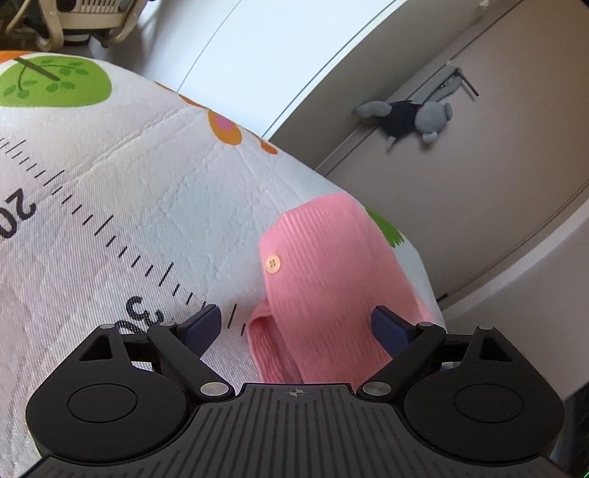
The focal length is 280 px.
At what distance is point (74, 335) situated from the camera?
0.09m

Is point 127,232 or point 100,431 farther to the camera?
point 127,232

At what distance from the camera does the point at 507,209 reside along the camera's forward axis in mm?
882

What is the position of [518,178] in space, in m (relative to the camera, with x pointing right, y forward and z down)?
(0.909, 0.818, -0.259)

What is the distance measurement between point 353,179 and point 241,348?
1087 mm

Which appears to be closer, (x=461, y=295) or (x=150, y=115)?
(x=150, y=115)

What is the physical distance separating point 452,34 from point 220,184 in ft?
3.68

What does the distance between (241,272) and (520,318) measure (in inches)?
54.73

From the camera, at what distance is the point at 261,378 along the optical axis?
0.462 feet

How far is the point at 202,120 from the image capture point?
258 mm

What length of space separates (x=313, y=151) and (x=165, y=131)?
815 millimetres

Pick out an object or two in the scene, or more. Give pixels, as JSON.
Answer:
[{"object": "pink garment", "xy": [331, 279]}]

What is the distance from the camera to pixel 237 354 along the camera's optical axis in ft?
0.47

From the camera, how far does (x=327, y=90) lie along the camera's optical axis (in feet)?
2.04

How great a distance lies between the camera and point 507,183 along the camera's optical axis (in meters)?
0.85

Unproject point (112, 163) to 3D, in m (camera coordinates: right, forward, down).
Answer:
(-0.127, 0.153, -0.055)

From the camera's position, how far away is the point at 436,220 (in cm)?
103.8

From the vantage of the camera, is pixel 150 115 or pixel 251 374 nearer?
pixel 251 374
